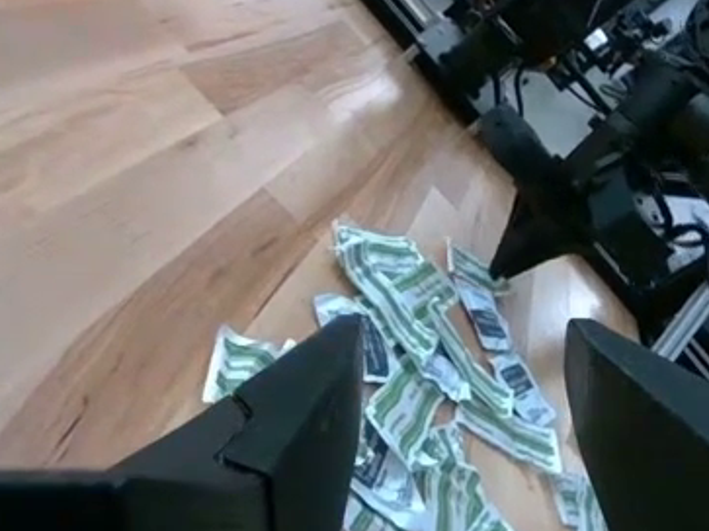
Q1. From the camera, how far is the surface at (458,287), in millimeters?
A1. 452 mm

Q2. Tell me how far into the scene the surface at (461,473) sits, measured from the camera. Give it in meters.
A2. 0.330 m

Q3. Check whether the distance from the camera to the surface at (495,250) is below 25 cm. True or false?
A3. false

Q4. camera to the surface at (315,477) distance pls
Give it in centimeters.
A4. 7.6 cm

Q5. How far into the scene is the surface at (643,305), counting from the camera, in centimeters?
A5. 75.1 cm

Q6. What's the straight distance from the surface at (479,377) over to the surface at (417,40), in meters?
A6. 0.427 m

